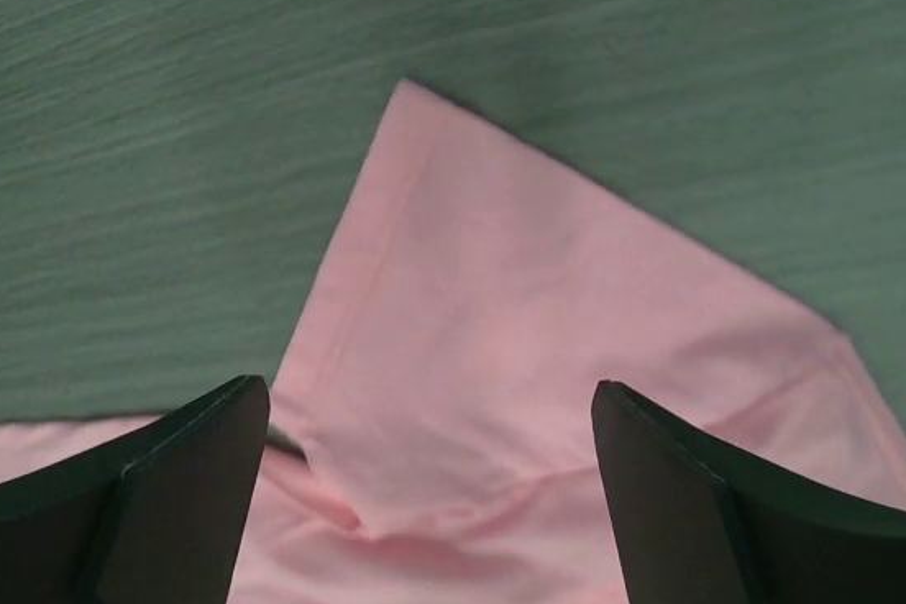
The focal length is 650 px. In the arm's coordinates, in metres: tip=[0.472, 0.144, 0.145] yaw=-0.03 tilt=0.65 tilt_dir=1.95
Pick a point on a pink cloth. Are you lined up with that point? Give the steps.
Pink cloth: at (491, 284)
Going straight down, the gripper lands at: (516, 280)
Error right in the image ≈ -0.010 m
Error up in the image ≈ -0.003 m
Image right, in the arm's axes = (cos(yaw), sin(yaw)) = (cos(-0.03), sin(-0.03)) = (1.000, -0.030)
Image up, in the arm's axes = (-sin(yaw), cos(yaw)) = (0.030, 1.000)
Move = error right × image right + error up × image up = -0.010 × (1.000, -0.030) + (-0.003) × (0.030, 1.000) = (-0.010, -0.003) m
Goal = tip + move = (0.472, 0.144) + (-0.010, -0.003) = (0.462, 0.141) m
Distance to move = √((-0.010)² + (-0.003)²) = 0.010 m
Lined up (within 0.02 m)? 0.010 < 0.02, so yes
